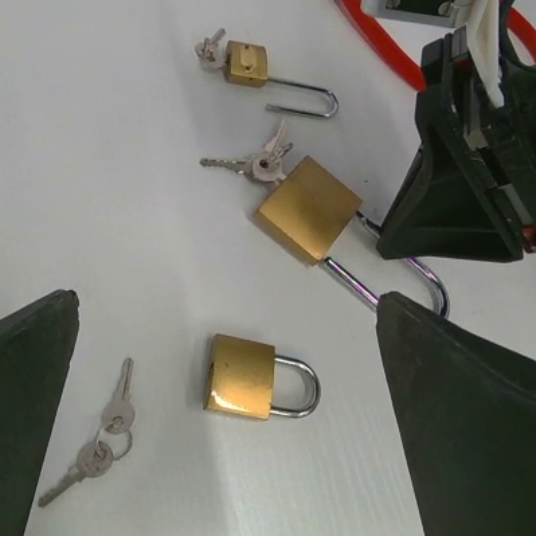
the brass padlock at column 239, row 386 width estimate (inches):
1.4
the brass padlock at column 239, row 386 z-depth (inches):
9.7
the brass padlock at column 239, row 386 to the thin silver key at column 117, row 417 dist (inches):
2.3
